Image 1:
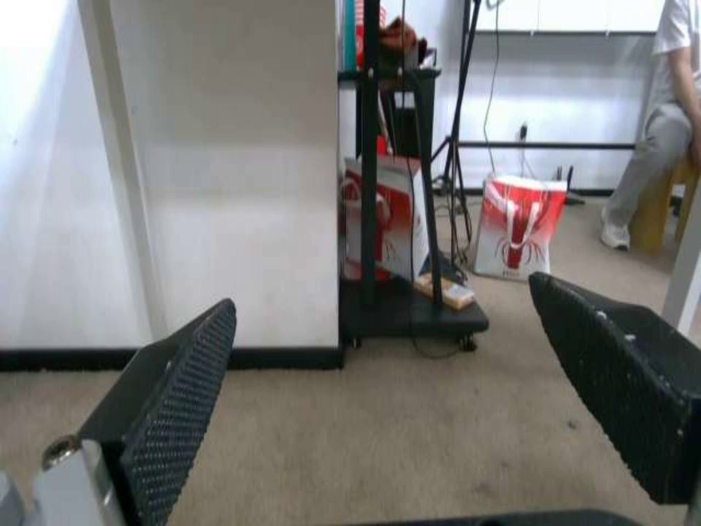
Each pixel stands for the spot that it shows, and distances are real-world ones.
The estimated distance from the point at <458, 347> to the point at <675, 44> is 160 centimeters.
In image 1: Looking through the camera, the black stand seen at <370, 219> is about 95 centimeters away.
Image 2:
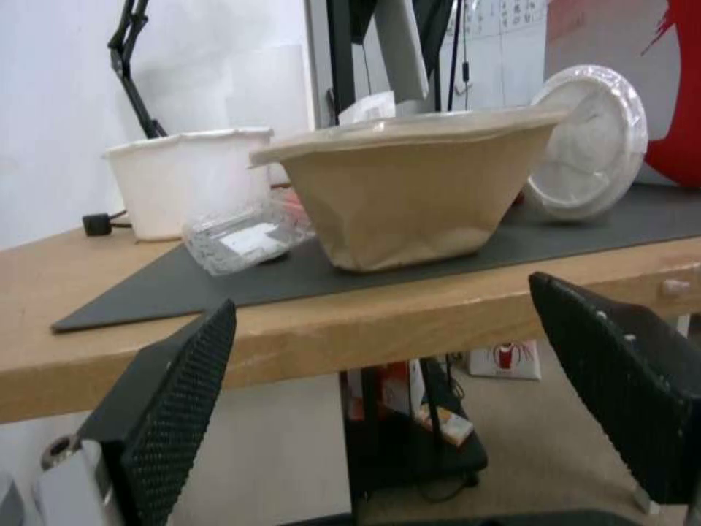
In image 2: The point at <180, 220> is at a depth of 41 centimeters.
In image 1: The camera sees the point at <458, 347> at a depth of 101 centimeters.
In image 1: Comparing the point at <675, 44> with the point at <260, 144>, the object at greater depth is the point at <675, 44>.
